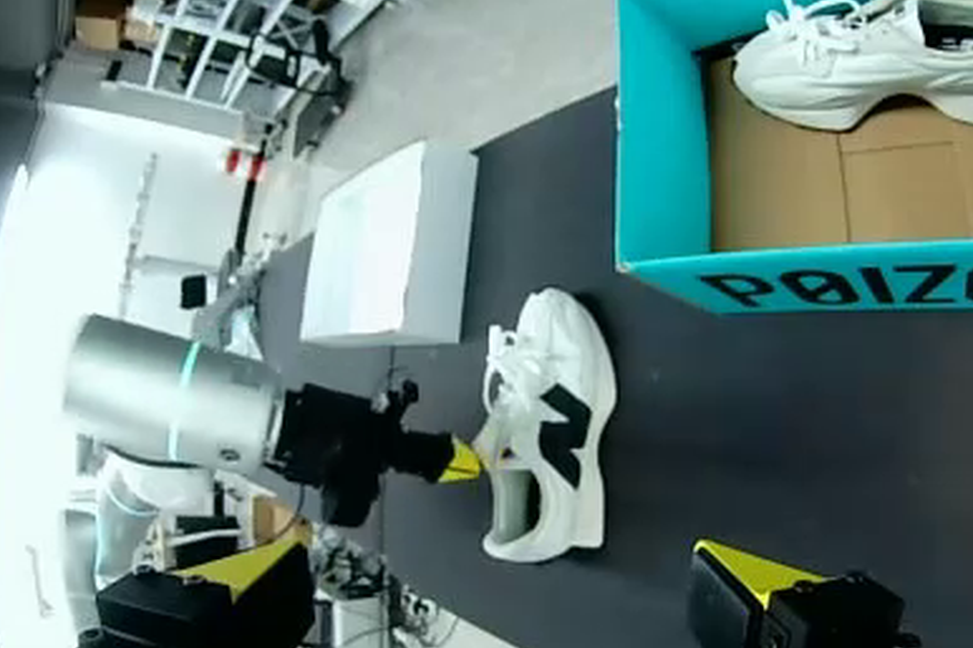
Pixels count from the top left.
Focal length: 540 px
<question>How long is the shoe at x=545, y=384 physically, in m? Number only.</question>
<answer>0.282</answer>
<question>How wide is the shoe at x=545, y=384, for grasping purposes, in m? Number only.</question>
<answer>0.116</answer>
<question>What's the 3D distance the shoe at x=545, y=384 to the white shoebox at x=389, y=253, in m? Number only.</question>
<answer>0.510</answer>
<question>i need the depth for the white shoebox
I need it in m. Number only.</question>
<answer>0.926</answer>
